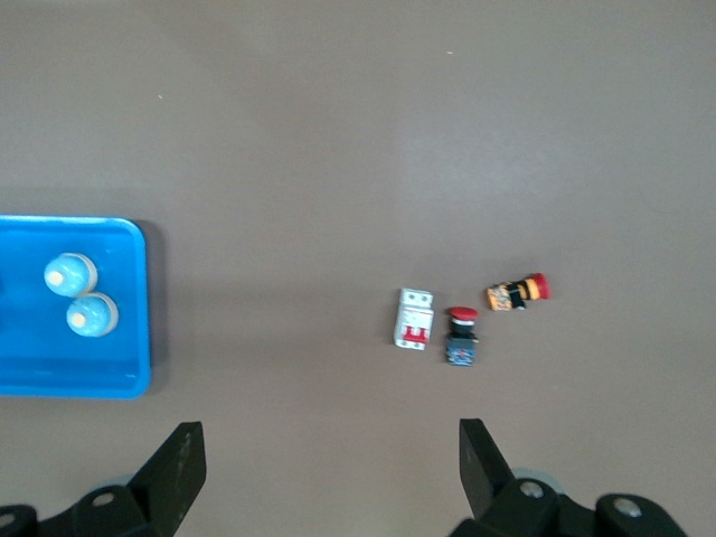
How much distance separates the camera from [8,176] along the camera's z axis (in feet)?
2.059

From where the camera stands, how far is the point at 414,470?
0.648 meters

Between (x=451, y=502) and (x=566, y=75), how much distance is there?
0.634 m

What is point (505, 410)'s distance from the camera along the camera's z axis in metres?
0.631

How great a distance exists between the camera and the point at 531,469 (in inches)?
25.17

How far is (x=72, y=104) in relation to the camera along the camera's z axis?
612 mm

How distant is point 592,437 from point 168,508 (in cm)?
66.8

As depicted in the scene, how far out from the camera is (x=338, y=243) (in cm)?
61.5

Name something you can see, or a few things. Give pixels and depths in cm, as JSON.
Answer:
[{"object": "tray", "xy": [111, 379], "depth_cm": 64.1}]

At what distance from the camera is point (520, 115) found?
58.4 centimetres

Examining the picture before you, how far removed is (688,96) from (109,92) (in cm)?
79.4

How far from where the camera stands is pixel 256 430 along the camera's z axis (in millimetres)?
653

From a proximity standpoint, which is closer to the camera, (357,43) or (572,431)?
(357,43)

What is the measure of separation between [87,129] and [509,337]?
0.674m

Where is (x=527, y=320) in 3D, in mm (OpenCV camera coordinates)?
(237, 71, 615)

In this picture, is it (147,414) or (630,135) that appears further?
(147,414)

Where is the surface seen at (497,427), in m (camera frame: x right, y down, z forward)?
(0.201, 0.232, 0.634)
